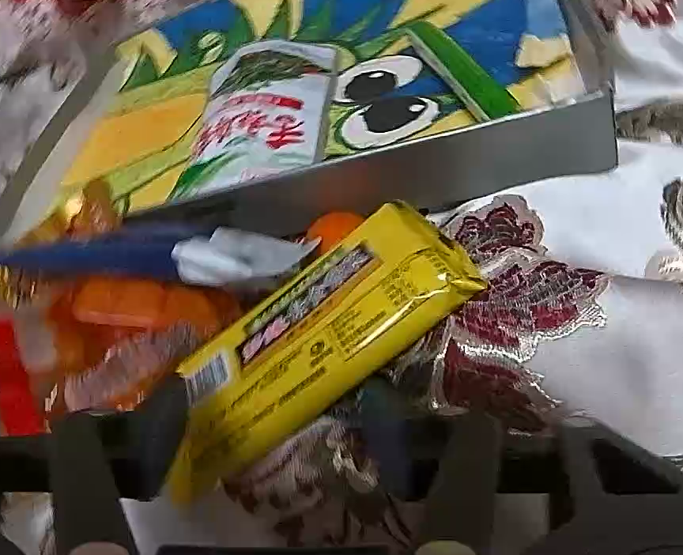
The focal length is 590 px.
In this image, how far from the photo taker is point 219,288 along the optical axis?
8.54 inches

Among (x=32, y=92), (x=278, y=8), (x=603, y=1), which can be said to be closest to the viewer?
(x=603, y=1)

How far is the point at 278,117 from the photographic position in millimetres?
294

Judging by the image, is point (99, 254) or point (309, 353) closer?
point (309, 353)

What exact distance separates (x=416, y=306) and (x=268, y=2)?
346 mm

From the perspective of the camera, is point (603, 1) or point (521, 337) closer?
point (521, 337)

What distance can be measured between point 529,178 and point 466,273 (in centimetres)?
7.1

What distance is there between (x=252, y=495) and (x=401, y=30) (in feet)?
0.932

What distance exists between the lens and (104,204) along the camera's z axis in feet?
0.829

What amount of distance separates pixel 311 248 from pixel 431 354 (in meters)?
0.073

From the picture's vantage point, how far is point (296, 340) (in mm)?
170

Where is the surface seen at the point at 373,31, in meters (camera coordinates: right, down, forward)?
(0.023, -0.154, 0.351)

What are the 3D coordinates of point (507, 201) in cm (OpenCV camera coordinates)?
(5.7, -2.5, 19.6)

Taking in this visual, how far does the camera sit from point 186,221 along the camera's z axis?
0.251 meters

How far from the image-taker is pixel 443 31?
0.945 ft

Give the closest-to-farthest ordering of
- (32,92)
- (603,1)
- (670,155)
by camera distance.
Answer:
(670,155), (603,1), (32,92)

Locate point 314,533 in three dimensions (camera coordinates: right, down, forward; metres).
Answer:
(-0.006, 0.071, 0.153)

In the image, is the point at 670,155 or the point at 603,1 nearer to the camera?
the point at 670,155

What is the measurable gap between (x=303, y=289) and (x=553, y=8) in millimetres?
199

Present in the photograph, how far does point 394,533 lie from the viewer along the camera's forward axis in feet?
0.489

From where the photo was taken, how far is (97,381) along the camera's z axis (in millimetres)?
194

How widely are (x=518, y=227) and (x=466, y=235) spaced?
0.017m

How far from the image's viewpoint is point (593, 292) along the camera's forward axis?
0.147 metres
